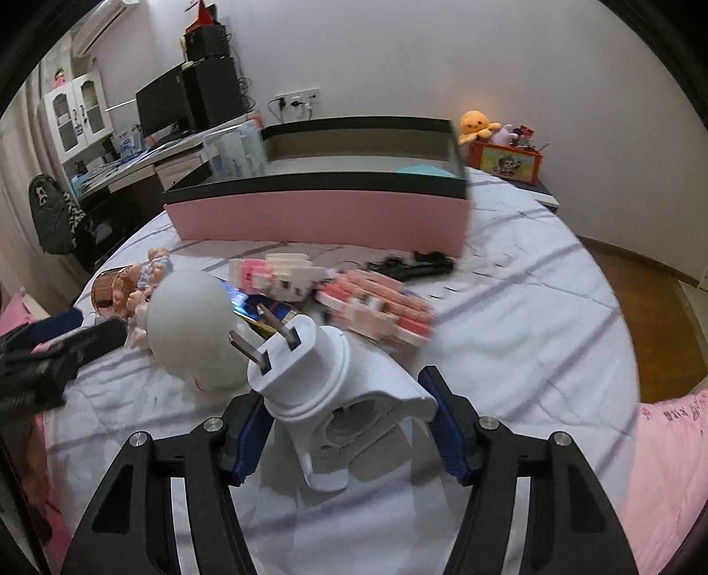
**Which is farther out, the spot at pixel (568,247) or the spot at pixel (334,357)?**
the spot at pixel (568,247)

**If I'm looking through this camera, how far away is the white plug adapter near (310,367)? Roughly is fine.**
0.07 m

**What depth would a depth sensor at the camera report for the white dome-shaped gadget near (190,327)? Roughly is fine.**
0.09 m

